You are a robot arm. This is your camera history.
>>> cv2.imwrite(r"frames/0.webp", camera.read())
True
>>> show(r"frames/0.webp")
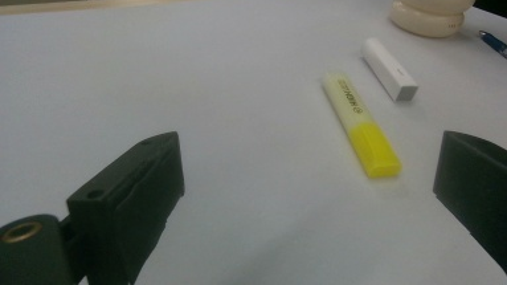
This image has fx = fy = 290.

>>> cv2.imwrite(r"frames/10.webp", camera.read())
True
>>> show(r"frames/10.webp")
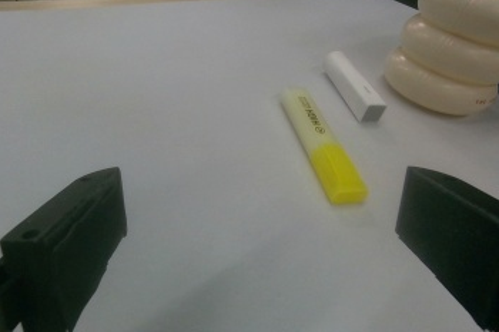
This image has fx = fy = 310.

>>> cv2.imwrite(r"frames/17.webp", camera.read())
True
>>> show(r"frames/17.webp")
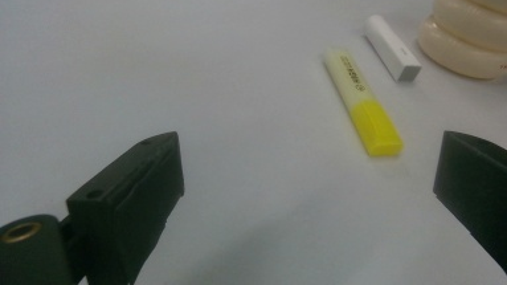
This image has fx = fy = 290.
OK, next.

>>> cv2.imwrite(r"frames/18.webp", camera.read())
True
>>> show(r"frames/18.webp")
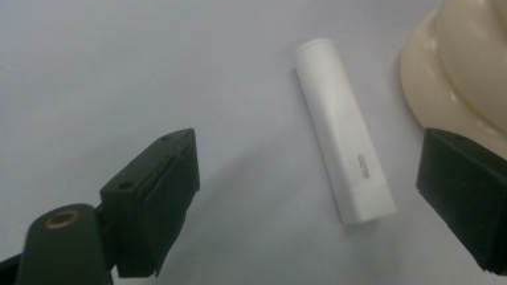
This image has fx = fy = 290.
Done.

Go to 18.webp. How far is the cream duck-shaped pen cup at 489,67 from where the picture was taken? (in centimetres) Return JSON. {"answer_cm": 11}
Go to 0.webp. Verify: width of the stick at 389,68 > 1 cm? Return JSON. {"answer": true}
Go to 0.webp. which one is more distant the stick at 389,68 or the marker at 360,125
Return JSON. {"answer": "stick"}
